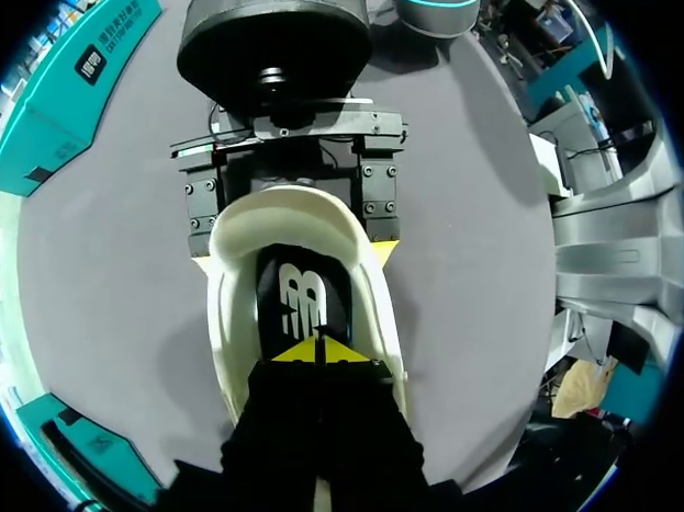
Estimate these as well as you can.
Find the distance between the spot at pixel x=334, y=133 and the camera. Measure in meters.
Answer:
0.103
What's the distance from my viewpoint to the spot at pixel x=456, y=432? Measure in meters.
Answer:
0.195
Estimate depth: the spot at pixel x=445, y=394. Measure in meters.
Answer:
0.192
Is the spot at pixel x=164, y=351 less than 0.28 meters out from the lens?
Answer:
yes
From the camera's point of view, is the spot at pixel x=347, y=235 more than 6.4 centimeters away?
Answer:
yes
